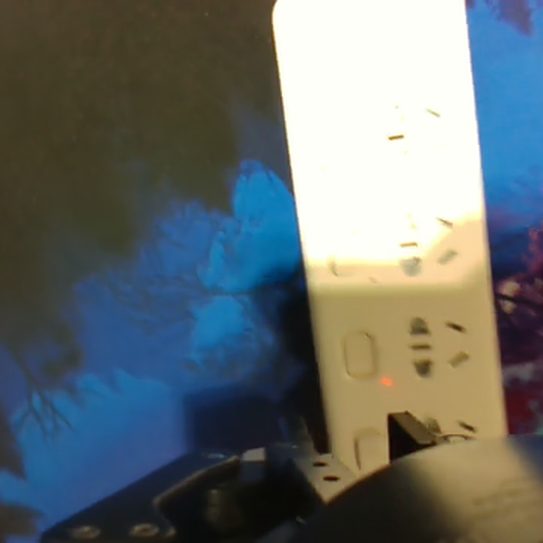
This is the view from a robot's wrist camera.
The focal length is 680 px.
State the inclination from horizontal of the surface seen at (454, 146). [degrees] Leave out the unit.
0
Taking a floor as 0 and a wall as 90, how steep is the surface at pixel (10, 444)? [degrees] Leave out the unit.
0
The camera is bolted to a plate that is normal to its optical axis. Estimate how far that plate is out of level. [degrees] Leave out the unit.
8
